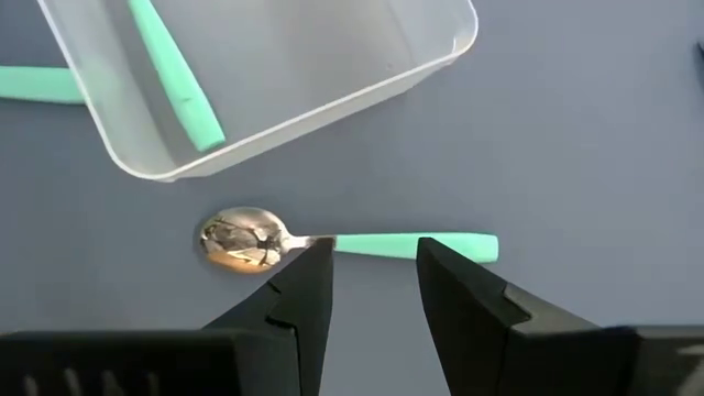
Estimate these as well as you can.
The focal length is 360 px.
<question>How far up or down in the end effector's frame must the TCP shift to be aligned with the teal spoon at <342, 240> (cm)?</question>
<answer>Down 4.8 centimetres.</answer>
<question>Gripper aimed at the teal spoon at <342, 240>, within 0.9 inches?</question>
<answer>No.</answer>
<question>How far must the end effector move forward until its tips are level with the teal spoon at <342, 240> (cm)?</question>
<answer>Around 10.6 centimetres.</answer>
